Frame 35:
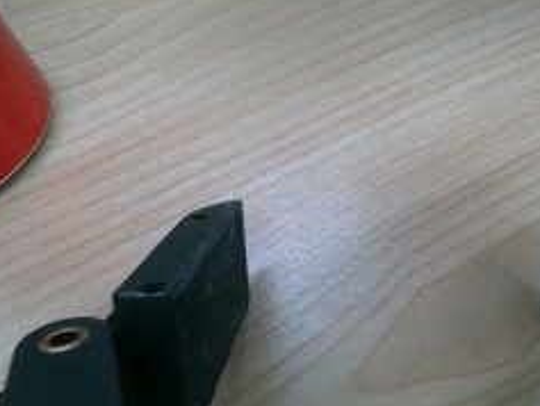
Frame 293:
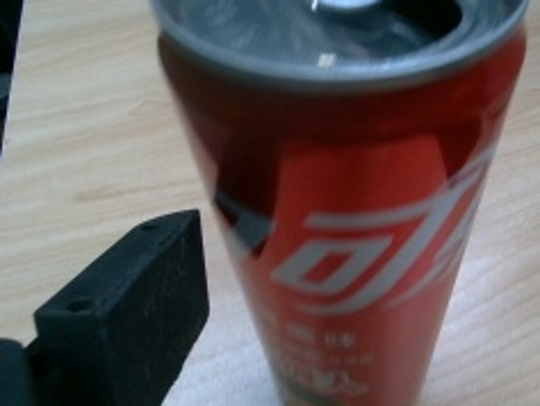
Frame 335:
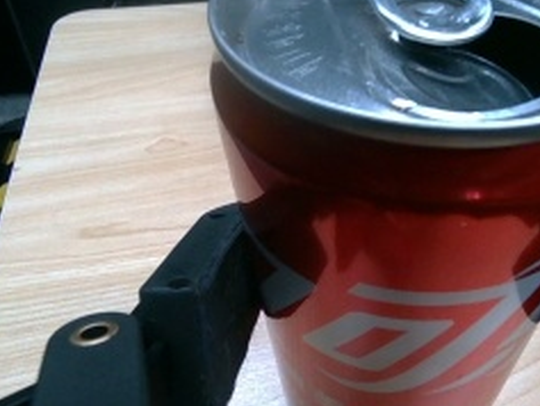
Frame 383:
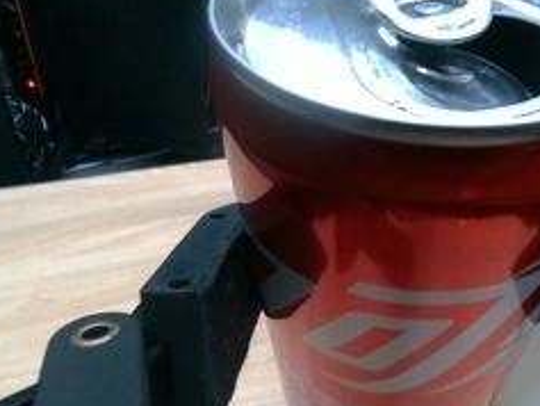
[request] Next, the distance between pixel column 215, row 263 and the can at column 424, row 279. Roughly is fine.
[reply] Estimated: 0.03 metres.
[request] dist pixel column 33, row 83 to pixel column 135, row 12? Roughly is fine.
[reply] About 0.39 metres.
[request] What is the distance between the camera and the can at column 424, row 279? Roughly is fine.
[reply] The camera is 0.06 metres from the can at column 424, row 279.
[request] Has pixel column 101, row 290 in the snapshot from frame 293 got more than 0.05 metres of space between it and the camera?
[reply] Yes.
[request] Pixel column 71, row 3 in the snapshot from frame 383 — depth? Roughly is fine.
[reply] Maybe 1.59 metres.
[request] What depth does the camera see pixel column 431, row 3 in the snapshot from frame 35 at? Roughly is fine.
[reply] 0.15 metres, roughly.
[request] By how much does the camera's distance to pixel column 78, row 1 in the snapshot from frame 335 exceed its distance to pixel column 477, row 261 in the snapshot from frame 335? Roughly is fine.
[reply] Pixel column 78, row 1 in the snapshot from frame 335 is 1.18 metres farther back.
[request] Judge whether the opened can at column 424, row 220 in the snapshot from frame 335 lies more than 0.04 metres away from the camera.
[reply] Yes.
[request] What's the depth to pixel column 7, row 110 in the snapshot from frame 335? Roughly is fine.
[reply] 1.27 metres.
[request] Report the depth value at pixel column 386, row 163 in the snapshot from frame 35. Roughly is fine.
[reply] 0.12 metres from the camera.
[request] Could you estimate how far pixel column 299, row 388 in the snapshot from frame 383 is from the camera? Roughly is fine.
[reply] 0.09 metres or so.
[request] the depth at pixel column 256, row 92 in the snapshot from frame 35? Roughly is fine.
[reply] 0.14 metres, roughly.
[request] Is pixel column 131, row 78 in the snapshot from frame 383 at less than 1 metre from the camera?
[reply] No.
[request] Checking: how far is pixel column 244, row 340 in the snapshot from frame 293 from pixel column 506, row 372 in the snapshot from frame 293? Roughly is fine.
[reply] Around 0.10 metres.
